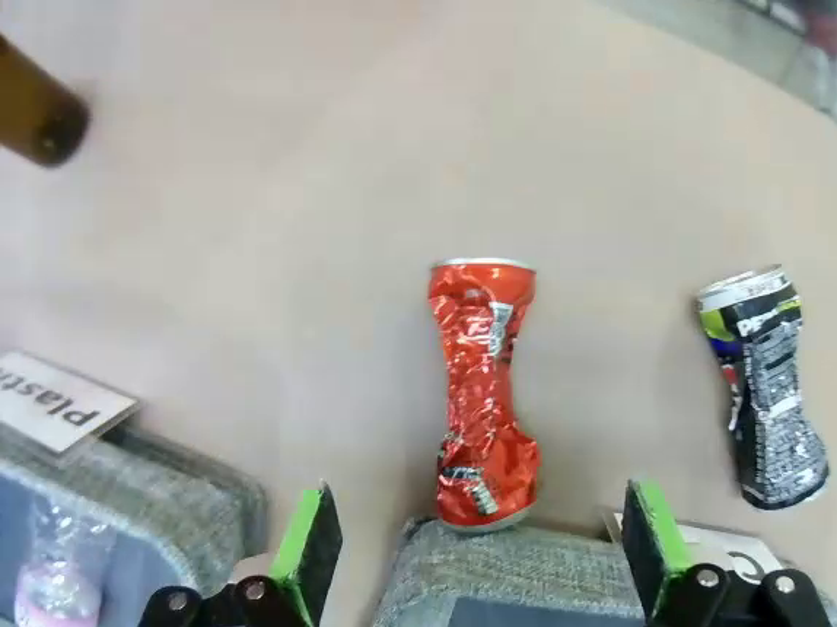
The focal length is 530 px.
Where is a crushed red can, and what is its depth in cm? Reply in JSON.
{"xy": [481, 298], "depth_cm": 22.7}
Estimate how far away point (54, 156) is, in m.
0.26
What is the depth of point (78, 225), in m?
0.26
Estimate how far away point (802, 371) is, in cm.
29.5
